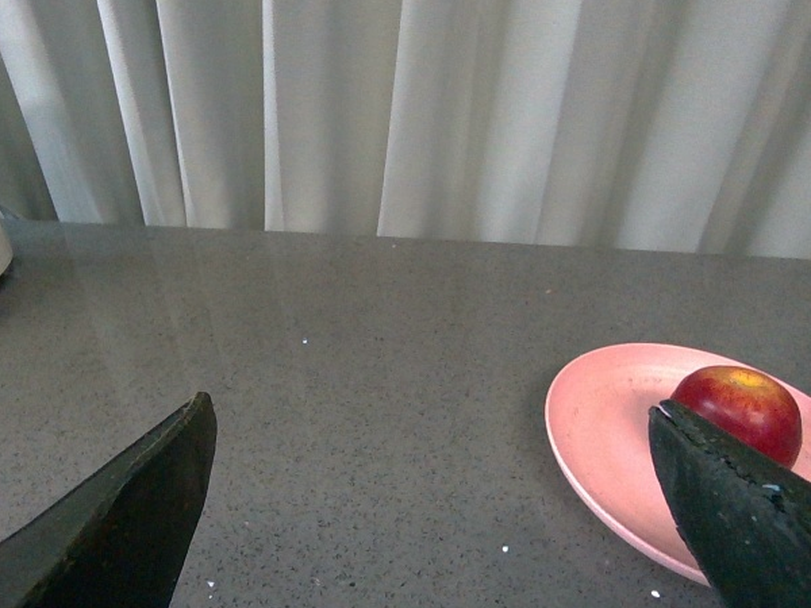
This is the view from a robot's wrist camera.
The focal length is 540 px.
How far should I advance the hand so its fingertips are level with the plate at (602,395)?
0.277 metres
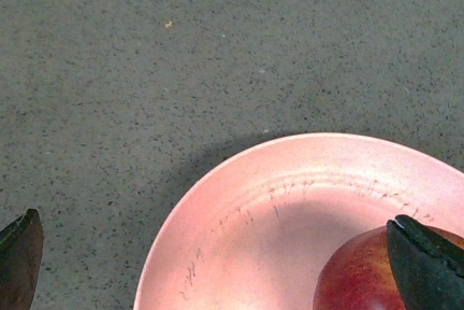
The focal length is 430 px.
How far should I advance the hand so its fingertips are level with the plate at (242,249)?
0.099 metres
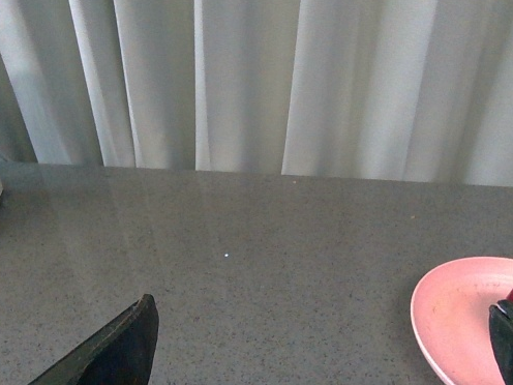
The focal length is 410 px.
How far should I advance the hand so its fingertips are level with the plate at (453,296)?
0.277 metres
